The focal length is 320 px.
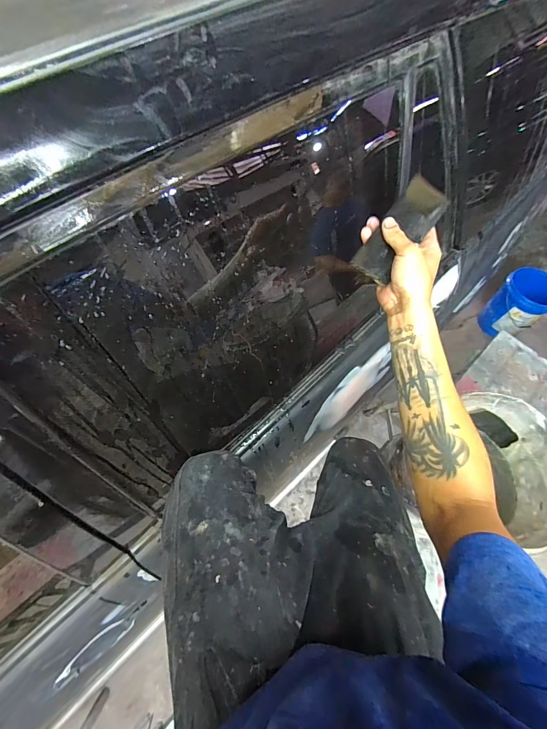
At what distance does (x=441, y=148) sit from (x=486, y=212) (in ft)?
1.077

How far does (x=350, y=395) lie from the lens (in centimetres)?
81.8

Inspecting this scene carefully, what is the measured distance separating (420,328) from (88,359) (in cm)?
37.5

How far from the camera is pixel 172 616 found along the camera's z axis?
1.368 feet

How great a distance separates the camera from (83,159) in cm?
26.9

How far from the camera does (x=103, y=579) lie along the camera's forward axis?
1.797ft

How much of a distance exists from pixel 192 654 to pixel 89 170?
53.5 cm

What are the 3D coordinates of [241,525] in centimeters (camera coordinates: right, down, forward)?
(-4.6, 22.9, 45.9)

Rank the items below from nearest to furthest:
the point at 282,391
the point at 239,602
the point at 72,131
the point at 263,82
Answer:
the point at 72,131
the point at 263,82
the point at 239,602
the point at 282,391

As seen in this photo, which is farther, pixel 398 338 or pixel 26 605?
pixel 26 605

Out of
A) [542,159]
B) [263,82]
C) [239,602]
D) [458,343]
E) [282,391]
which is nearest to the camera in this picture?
[263,82]

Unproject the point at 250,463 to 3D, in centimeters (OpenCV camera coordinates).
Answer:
(-4.5, 20.0, 65.5)

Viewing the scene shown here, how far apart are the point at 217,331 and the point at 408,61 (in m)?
0.444

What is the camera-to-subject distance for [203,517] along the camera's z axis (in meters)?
0.446

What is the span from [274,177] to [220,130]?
85 mm

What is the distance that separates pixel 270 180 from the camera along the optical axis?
39.3 centimetres

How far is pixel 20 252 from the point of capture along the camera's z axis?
27.1cm

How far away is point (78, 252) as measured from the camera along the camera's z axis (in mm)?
301

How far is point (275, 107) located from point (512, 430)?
71.5 centimetres

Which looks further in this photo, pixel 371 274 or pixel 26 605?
pixel 26 605

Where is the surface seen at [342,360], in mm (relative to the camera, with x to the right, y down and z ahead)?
(152, -8, 720)

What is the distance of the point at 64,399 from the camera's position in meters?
0.350

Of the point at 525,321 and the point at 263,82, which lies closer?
the point at 263,82
